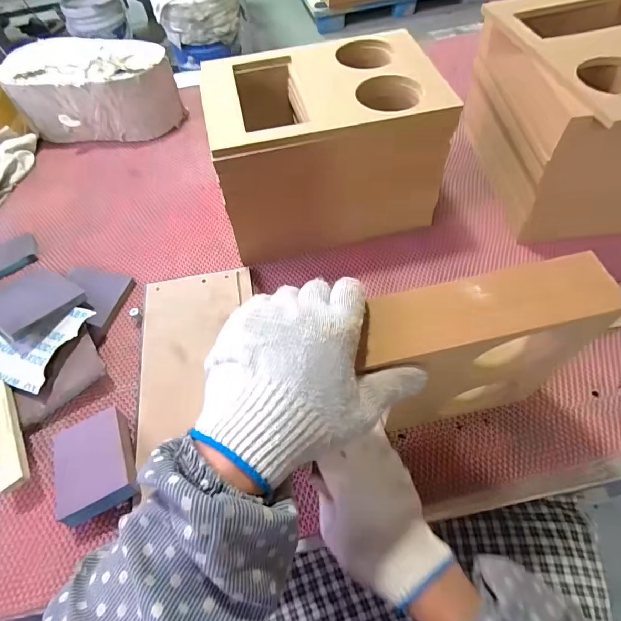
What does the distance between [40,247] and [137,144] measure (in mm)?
259

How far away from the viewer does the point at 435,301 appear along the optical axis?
304 millimetres

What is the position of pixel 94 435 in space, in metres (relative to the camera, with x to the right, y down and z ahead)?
(-0.227, 0.131, 0.429)

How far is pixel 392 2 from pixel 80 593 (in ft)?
8.705

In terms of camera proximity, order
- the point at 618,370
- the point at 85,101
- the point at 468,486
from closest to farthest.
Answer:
the point at 468,486
the point at 618,370
the point at 85,101

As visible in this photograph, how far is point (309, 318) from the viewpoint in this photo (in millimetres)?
264

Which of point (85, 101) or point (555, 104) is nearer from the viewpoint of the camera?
point (555, 104)

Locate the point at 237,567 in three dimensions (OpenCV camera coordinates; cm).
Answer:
(-3.7, 13.0, 20.8)

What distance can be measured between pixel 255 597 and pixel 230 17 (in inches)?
68.69

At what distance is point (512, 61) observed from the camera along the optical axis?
0.503m

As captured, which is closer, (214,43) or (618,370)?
(618,370)

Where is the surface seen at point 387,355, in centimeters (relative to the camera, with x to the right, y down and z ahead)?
(5.3, 3.1, 28.5)

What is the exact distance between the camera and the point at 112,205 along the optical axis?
2.188 feet

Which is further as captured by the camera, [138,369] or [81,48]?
[81,48]

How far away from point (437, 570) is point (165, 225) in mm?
577

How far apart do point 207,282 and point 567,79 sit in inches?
18.88

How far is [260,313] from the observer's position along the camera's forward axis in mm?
270

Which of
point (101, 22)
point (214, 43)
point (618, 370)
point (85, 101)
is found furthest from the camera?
point (101, 22)

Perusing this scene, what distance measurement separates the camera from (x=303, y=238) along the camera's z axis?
1.854 feet

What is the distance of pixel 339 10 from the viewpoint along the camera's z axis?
210.1 centimetres

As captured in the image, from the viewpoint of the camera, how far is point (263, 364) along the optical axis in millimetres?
247

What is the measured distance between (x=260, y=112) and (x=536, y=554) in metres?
0.628

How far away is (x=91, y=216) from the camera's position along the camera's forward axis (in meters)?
0.658
